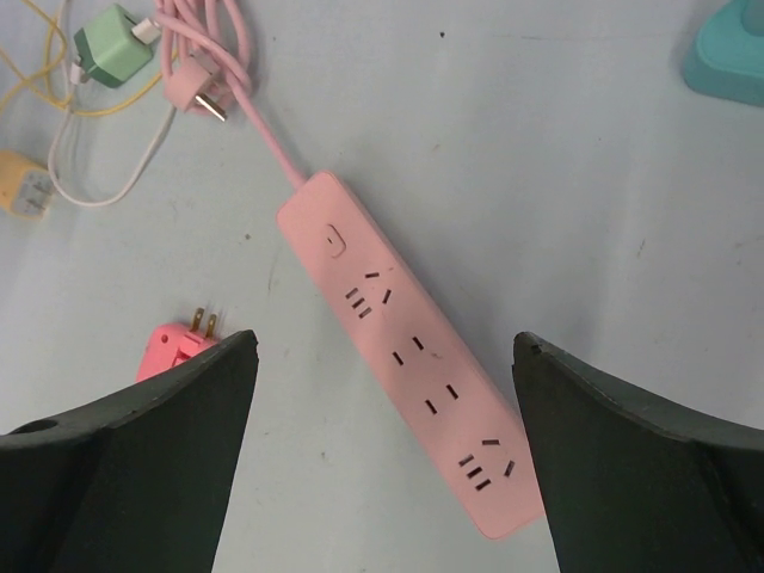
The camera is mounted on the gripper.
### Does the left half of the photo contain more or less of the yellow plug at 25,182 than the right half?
more

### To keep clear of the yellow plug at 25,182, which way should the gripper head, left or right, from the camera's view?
right

